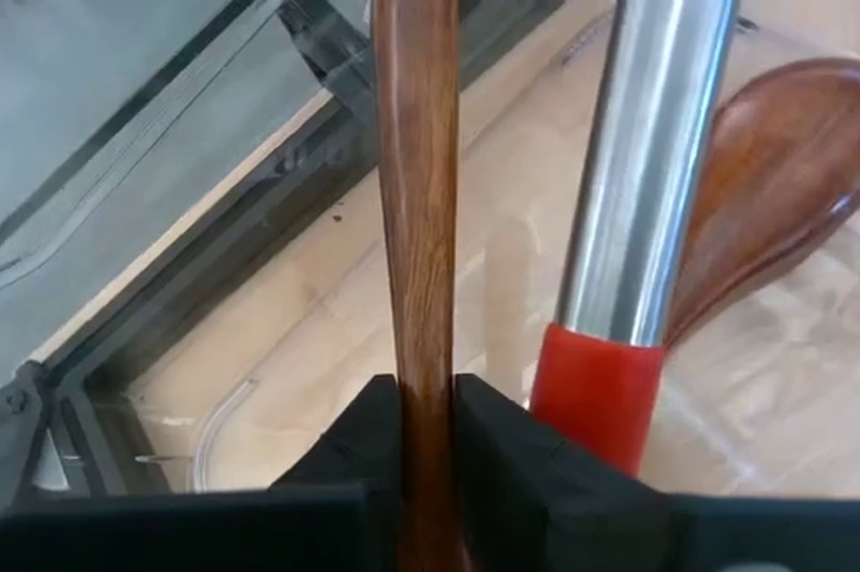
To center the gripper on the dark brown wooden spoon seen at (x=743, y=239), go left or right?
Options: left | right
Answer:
right
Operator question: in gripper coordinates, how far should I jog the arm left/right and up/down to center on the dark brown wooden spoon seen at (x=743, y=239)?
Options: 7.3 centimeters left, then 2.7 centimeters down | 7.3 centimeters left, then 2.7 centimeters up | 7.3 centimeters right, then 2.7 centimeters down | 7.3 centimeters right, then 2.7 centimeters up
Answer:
7.3 centimeters right, then 2.7 centimeters up
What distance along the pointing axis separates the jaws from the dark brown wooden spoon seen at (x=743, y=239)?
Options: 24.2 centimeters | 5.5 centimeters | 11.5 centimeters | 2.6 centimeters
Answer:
2.6 centimeters
